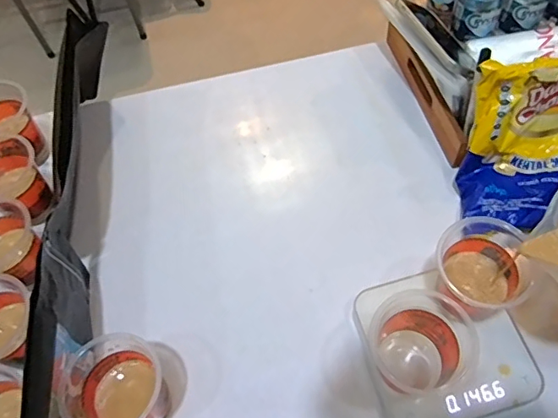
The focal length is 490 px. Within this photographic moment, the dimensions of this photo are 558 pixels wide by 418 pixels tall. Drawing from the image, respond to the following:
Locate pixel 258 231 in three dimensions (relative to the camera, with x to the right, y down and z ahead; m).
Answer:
(-0.026, 0.029, 0.633)

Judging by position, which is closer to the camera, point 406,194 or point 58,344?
point 58,344

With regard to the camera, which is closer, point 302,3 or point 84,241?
point 84,241

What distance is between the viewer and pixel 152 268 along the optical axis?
615mm

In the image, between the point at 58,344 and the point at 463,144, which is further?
the point at 463,144

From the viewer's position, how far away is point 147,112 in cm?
74.6

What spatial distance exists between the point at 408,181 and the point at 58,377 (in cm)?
46.0

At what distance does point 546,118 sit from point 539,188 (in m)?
0.087

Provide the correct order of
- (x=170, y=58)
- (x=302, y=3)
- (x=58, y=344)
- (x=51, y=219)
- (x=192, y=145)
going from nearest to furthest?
(x=58, y=344)
(x=51, y=219)
(x=192, y=145)
(x=170, y=58)
(x=302, y=3)

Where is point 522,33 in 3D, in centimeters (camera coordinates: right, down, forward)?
(31.4, -22.6, 62.5)

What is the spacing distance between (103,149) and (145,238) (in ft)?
0.555

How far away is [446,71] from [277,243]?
0.295m

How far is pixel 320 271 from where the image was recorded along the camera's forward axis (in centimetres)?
60.1

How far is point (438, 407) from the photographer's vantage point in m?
0.485

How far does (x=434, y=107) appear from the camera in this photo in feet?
2.220

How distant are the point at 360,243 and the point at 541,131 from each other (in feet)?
0.864

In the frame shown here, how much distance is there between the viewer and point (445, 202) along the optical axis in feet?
2.064

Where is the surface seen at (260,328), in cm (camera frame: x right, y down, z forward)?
(-2.0, 13.7, 56.9)

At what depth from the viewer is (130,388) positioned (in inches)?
19.86

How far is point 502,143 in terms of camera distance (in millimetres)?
587

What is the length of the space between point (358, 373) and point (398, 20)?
0.455 m

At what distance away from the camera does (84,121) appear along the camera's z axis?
736 mm

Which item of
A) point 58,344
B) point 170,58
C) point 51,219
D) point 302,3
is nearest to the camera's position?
point 58,344
